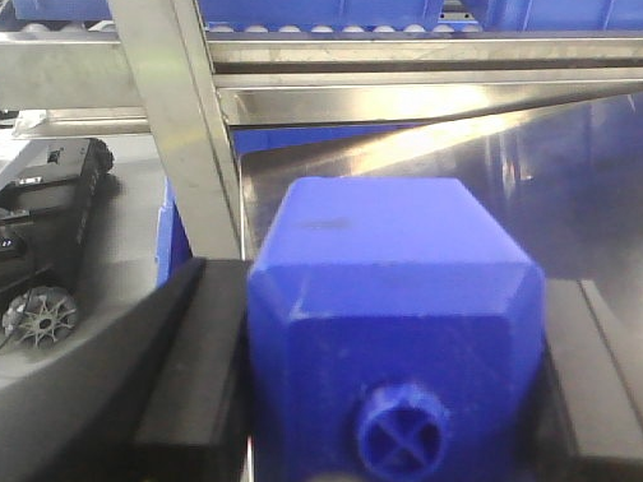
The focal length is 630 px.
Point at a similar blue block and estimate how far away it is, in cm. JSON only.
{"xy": [397, 302], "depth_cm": 7.7}
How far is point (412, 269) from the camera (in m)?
0.081
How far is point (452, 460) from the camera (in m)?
0.082
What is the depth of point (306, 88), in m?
0.599
